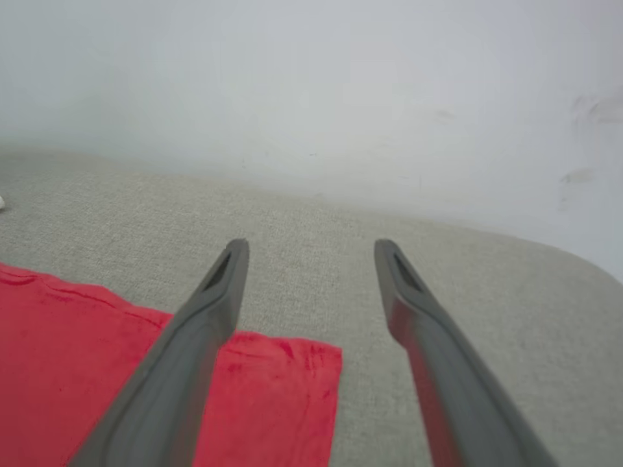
**How far is pixel (178,208) located from pixel (5,378) (mm)? Just the number.**
172

**What's the camera depth reading for pixel (5,378) (mm)? Just the number.**
156

**At what distance from the camera does pixel (312,176) appear (mm)? Just the number.**
491

**the camera and pixel (178,208) less than 700 mm apart? Yes or no?**
Yes.

